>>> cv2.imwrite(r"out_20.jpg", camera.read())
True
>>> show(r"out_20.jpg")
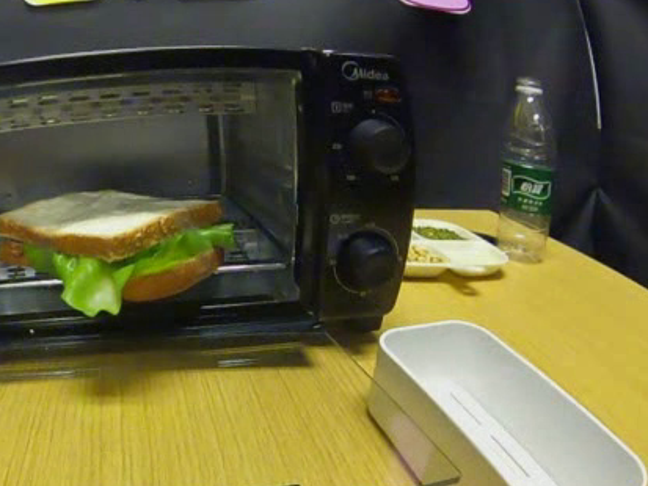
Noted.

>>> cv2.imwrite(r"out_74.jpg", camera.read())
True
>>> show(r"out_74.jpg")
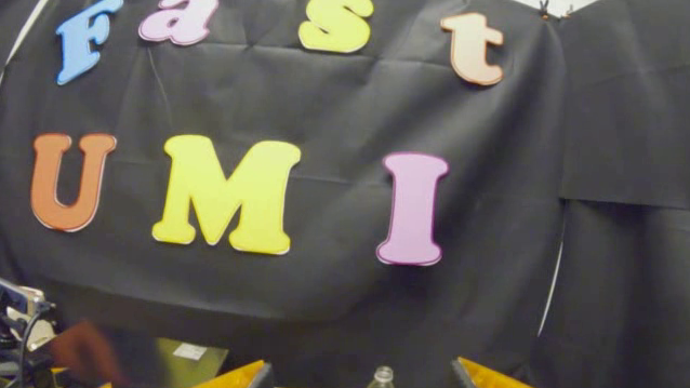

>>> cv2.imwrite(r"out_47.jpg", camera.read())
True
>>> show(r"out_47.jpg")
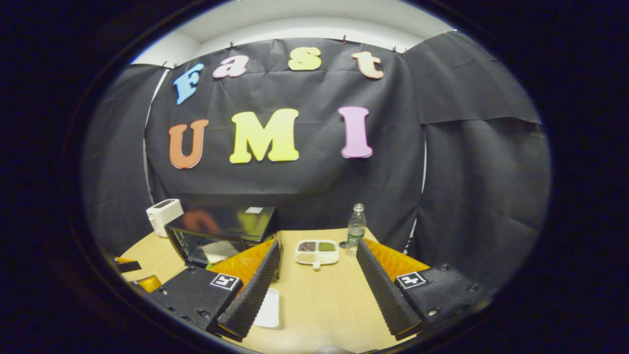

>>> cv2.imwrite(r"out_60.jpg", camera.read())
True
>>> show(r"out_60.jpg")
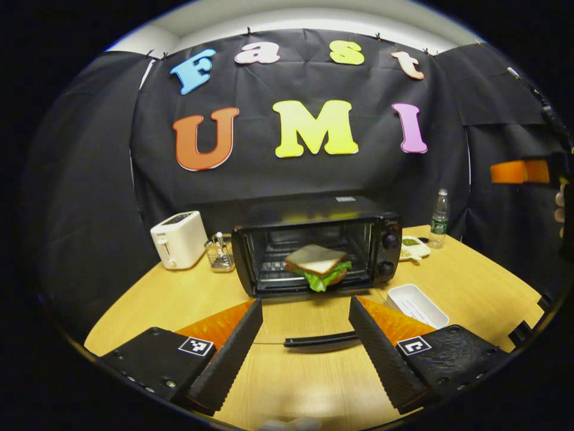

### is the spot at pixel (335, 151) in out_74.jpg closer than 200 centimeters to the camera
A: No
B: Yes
B

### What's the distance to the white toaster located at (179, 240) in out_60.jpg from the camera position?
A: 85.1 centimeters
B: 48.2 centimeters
B

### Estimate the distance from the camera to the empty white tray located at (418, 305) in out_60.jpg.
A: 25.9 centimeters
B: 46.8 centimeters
A

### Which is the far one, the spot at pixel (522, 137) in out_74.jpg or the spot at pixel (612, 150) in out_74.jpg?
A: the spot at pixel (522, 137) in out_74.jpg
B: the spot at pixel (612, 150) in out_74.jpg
A

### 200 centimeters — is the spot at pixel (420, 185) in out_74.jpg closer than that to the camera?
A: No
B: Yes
B

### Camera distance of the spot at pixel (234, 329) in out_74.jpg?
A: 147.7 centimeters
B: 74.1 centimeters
B

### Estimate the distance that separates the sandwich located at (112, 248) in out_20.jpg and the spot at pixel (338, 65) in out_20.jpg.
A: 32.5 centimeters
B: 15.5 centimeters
B

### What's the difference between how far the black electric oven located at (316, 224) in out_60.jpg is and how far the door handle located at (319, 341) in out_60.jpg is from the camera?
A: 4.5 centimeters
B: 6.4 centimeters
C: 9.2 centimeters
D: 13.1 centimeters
C

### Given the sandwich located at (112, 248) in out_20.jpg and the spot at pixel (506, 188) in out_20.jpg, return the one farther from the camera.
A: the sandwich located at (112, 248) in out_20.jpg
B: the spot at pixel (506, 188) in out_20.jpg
B

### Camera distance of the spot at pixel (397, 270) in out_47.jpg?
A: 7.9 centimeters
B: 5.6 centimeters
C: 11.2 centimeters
A

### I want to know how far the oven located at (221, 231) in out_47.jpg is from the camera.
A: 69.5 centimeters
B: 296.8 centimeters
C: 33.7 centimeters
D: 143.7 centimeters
C

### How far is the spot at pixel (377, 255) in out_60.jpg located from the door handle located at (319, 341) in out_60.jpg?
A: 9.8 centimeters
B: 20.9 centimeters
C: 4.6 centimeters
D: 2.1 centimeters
B

